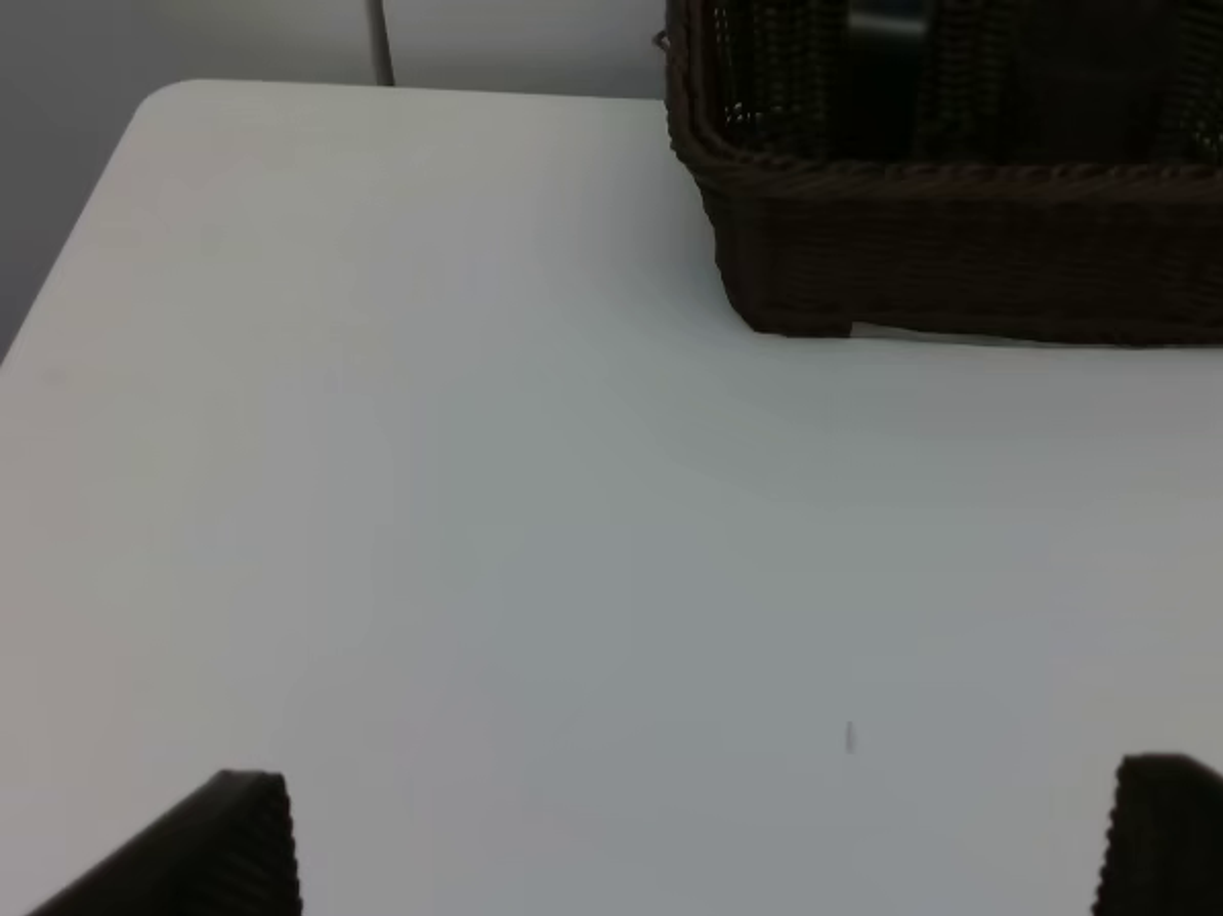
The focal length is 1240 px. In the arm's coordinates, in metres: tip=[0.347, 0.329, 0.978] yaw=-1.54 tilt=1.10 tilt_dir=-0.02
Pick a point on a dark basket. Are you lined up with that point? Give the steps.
Dark basket: at (1181, 246)
Spot straight below the gripper: below the image
Error right in the image: about 0.216 m
Error up in the image: about 0.326 m
Image right, in the arm's axes = (cos(yaw), sin(yaw)) = (cos(-1.54), sin(-1.54)) = (0.031, -1.000)
Image up, in the arm's axes = (-sin(yaw), cos(yaw)) = (1.000, 0.031)
Move = error right * image right + error up * image up = 0.216 * (0.031, -1.000) + 0.326 * (1.000, 0.031) = (0.333, -0.206) m
Target = tip + move = (0.347, 0.329) + (0.333, -0.206) = (0.680, 0.123) m
Distance to move = sqrt(0.333^2 + (-0.206)^2) = 0.392 m
Lined up (within 0.02 m)? 0.392 >= 0.02, so no
